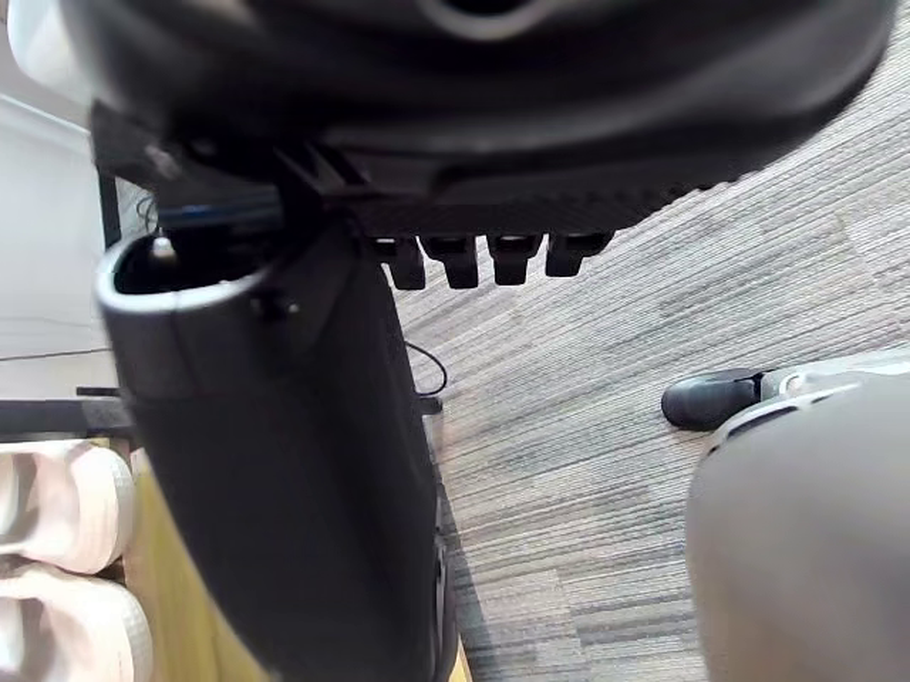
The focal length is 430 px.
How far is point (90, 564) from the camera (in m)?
0.281
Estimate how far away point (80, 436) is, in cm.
30.3
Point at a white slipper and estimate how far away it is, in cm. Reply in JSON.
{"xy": [67, 493], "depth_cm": 30.1}
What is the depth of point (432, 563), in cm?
7.3
